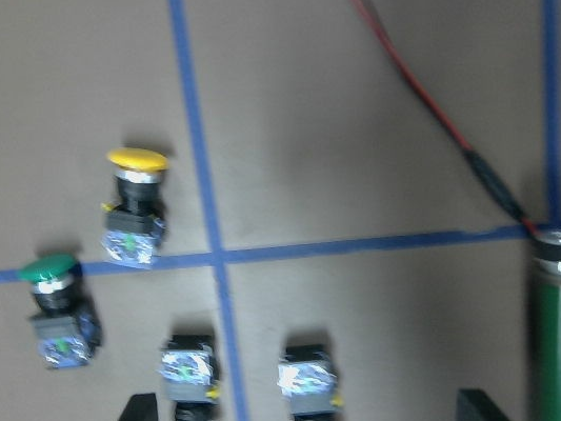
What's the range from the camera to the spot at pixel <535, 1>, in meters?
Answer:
I'd say 0.321 m.
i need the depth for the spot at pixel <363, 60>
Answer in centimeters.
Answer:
About 33.0 cm from the camera.
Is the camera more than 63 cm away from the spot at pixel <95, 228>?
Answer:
No
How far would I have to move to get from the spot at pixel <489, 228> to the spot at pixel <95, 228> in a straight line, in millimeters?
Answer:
My estimate is 285 mm.
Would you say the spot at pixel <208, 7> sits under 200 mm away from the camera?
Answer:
No
